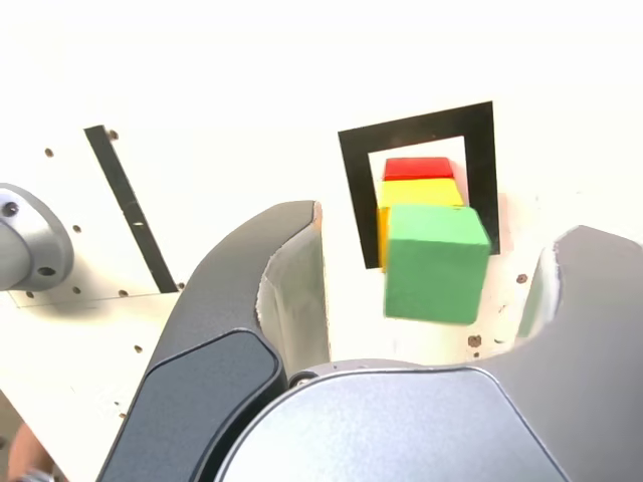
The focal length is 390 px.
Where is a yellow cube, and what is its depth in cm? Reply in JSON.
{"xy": [416, 193], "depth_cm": 20.5}
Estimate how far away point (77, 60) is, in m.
0.27
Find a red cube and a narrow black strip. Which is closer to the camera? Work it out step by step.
Red cube: at (418, 168), depth ≈ 23.6 cm
Narrow black strip: at (128, 208), depth ≈ 32.0 cm
Depths: 23.6 < 32.0
Closer: red cube
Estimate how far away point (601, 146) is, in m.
0.23
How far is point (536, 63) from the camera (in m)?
0.22
